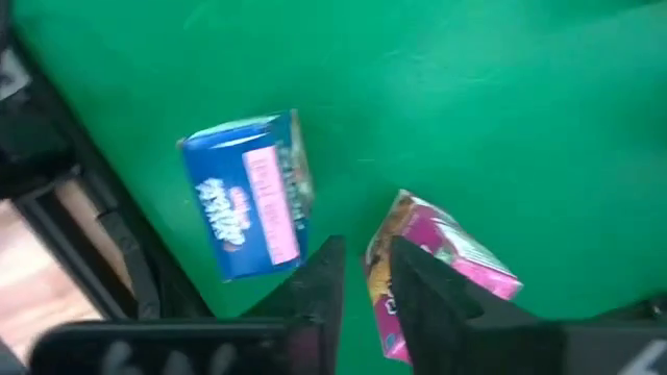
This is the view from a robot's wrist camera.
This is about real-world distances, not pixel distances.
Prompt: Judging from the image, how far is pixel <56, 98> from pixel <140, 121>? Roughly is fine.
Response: around 6 cm

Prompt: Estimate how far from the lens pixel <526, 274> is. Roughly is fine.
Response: around 31 cm

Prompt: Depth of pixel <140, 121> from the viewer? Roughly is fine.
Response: around 25 cm

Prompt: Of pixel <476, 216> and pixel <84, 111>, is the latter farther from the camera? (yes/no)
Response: no

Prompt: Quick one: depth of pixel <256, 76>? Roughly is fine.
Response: around 25 cm

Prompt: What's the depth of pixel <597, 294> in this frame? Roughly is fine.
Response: around 33 cm

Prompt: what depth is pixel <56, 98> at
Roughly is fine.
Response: around 24 cm

